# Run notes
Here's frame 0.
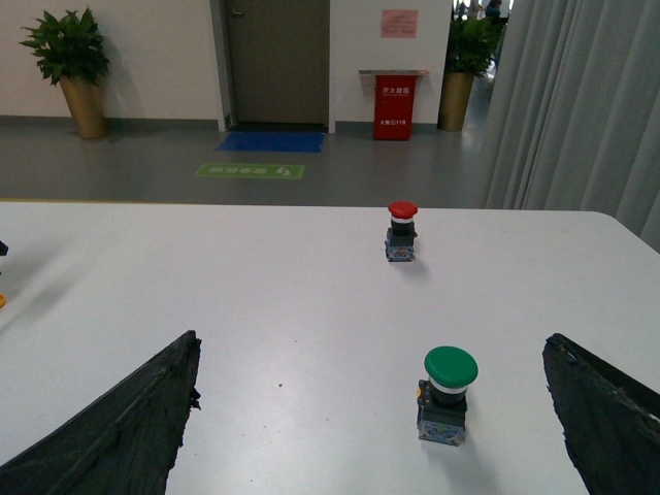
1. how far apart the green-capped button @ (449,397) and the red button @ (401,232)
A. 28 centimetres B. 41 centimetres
A.
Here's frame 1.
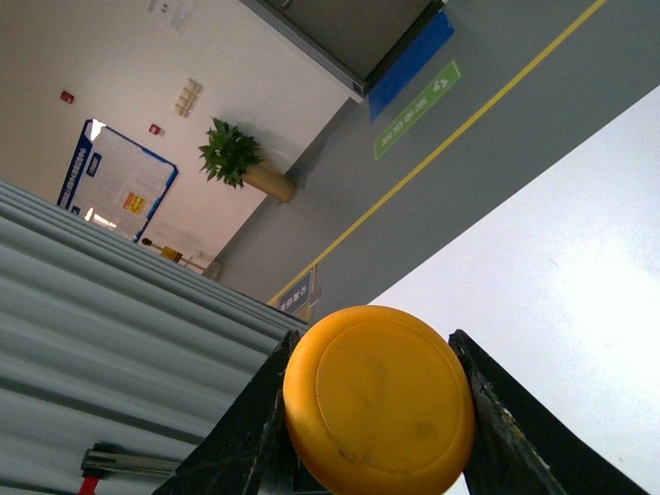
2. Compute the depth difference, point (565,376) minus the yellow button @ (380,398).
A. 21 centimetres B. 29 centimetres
B.
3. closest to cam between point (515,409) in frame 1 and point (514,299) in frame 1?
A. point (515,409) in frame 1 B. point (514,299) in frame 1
A.
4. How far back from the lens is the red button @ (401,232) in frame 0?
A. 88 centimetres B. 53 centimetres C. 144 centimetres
B.
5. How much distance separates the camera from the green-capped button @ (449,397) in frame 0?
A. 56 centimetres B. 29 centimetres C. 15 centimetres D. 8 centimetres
B.
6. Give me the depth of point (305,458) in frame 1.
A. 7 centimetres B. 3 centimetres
A.
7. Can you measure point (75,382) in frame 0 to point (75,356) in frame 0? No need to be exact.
4 centimetres
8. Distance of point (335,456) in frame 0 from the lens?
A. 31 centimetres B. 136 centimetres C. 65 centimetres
A.
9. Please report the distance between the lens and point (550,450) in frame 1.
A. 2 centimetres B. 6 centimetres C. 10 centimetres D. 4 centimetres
B.
